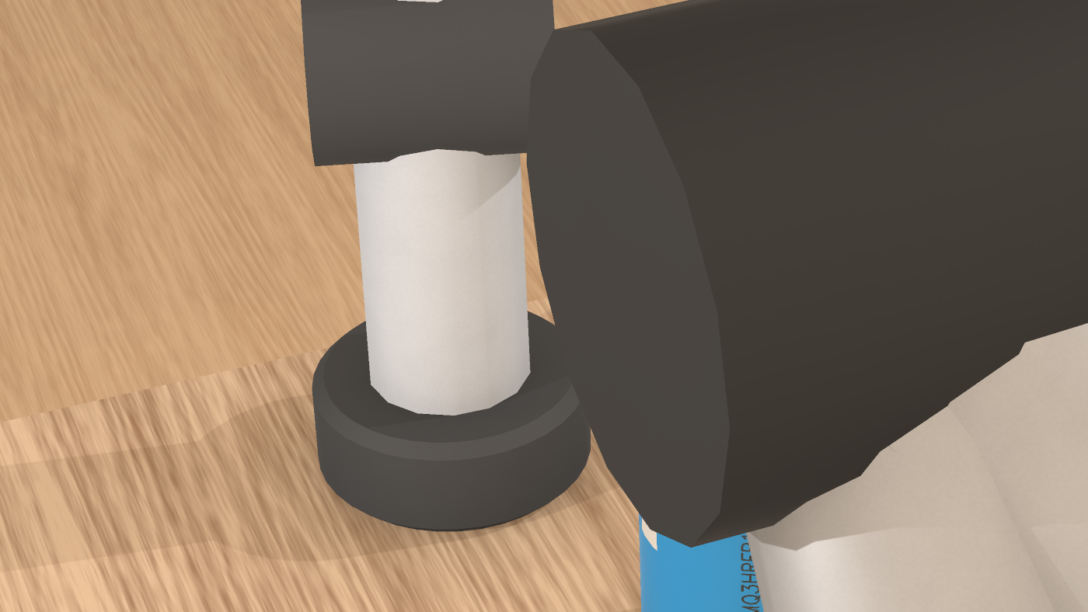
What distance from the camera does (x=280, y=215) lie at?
2.50 m

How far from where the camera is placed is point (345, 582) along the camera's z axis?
41.03 inches

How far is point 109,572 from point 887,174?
19.40 inches

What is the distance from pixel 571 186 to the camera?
0.67 metres

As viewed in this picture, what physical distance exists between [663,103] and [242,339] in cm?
176.8

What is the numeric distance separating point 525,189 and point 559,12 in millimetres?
275

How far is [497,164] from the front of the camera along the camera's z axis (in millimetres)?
1014

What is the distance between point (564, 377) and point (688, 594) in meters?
0.13

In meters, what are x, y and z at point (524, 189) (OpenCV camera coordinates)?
(-0.014, -0.087, 2.518)

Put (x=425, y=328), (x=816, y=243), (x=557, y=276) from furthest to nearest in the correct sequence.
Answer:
(x=425, y=328), (x=557, y=276), (x=816, y=243)

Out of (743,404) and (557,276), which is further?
(557,276)

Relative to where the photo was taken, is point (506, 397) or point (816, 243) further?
point (506, 397)

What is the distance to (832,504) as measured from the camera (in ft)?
2.10

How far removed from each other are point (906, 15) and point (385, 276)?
1.380ft

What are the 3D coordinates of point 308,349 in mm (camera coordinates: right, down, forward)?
(-166, 30, 2351)

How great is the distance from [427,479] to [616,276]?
0.40 meters

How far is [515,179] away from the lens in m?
1.03

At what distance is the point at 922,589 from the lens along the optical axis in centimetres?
63.3

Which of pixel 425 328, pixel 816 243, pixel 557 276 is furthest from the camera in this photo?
pixel 425 328

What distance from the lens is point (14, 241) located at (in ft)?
8.15

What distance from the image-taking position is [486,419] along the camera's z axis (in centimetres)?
105.2

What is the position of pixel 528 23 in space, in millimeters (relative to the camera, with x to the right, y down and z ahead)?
(-5, -83, 978)
